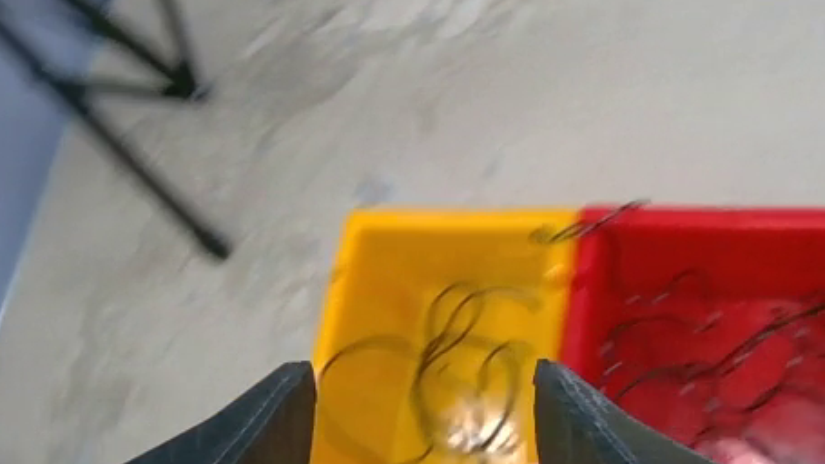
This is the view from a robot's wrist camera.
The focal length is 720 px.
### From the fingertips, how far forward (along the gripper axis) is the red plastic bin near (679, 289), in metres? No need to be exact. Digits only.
0.13

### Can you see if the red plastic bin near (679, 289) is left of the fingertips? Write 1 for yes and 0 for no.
0

